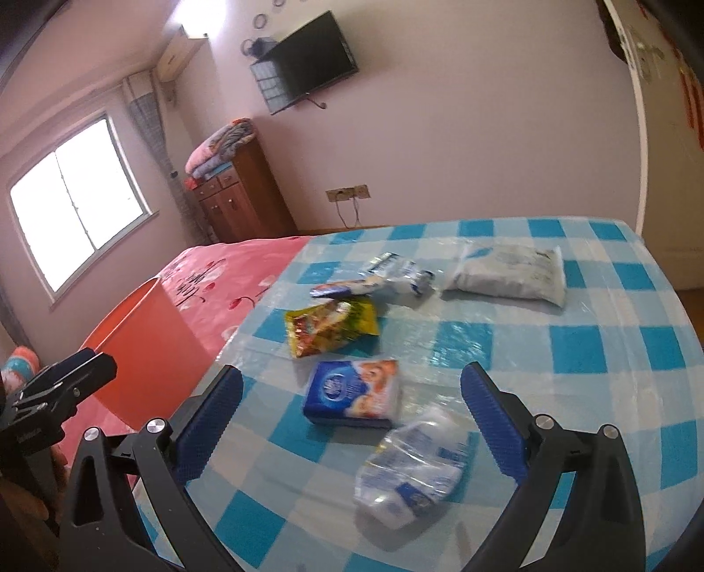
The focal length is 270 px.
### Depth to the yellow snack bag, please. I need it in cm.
It's roughly 26.5 centimetres from the lens.

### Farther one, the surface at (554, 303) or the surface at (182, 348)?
Probably the surface at (182, 348).

